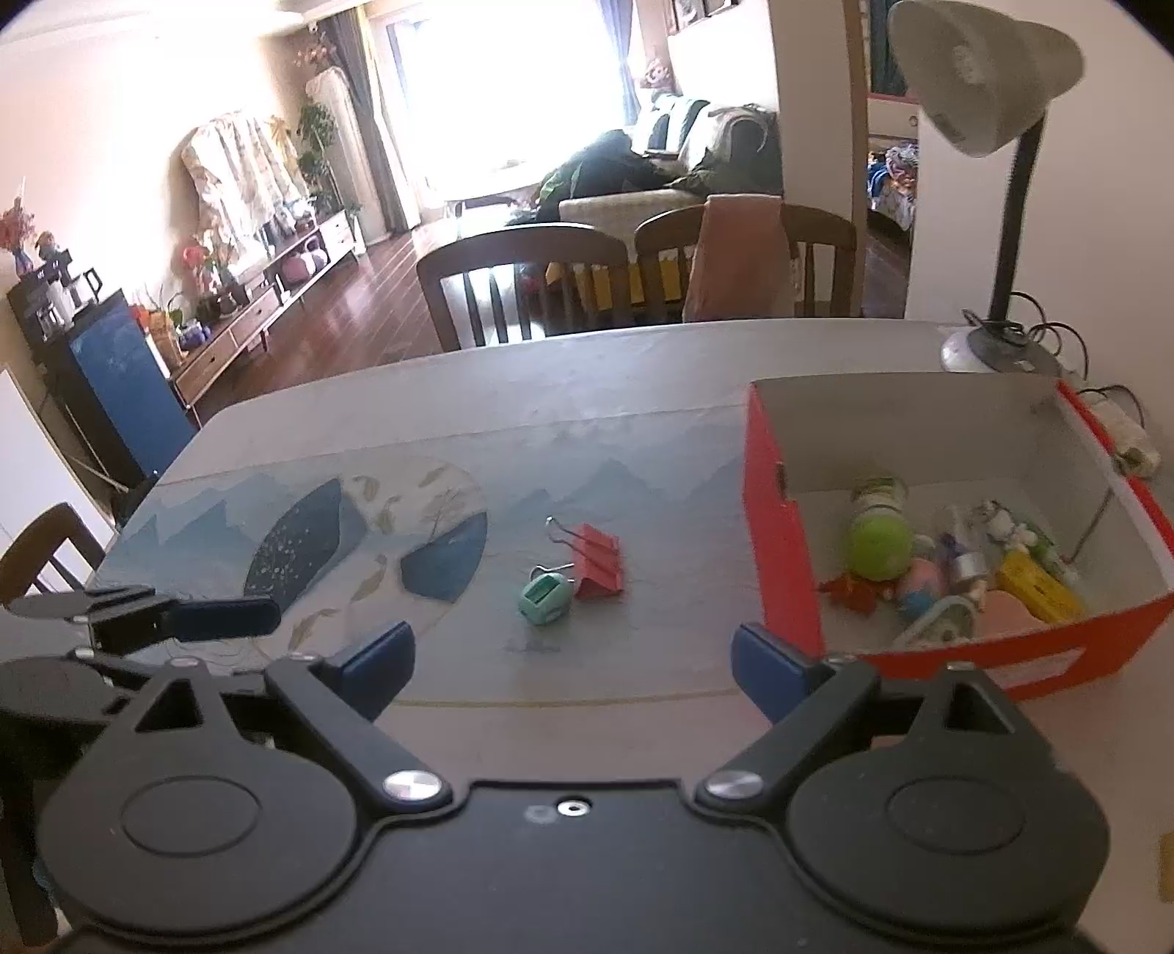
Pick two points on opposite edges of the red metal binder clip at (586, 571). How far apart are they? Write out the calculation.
Actual size ≈ 5.1 cm
Opposite edges: (582, 525), (589, 598)
Apparent size = √((589 − 582)² + (598 − 525)²) = 73 px
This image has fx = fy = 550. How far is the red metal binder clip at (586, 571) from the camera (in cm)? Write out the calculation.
Distance from the camera = focal length × actual size ÷ apparent size = 550 × 5.1 ÷ 73 = 38.4 cm
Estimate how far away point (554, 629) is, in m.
0.355
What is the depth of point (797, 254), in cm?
96.7
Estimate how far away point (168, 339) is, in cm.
206.5
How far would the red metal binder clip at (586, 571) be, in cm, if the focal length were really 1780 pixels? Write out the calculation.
Distance from the camera = focal length × actual size ÷ apparent size = 1780 × 5.1 ÷ 73 = 124.4 cm
